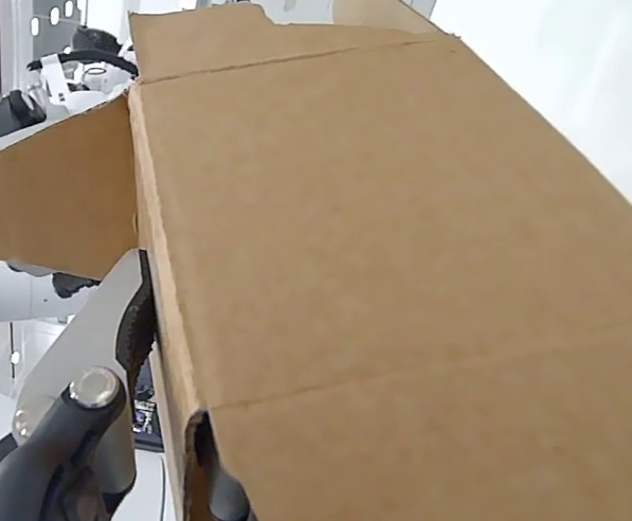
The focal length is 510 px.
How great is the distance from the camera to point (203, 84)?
4.14 inches

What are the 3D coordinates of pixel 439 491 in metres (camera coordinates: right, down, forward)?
(0.015, 0.028, 0.066)

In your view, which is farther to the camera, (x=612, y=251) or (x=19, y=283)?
(x=19, y=283)

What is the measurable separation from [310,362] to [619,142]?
32.6 centimetres

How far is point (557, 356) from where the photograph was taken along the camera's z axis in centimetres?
7.8

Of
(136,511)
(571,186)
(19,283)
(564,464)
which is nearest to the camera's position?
(564,464)

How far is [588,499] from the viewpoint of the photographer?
67 millimetres

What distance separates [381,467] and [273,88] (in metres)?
0.07

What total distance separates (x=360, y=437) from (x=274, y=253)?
0.03 m

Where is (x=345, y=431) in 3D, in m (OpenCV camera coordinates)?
(0.003, 0.023, 0.069)

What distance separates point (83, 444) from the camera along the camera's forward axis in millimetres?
71

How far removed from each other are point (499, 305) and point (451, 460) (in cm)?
2.5

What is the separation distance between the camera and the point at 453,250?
0.09 metres

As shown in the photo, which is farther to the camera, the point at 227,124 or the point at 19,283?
the point at 19,283

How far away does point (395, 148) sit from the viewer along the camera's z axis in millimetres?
99

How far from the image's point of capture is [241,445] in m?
0.07

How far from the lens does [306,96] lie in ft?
0.35

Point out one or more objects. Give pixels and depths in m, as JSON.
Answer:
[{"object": "carton", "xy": [391, 358], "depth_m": 0.075}]
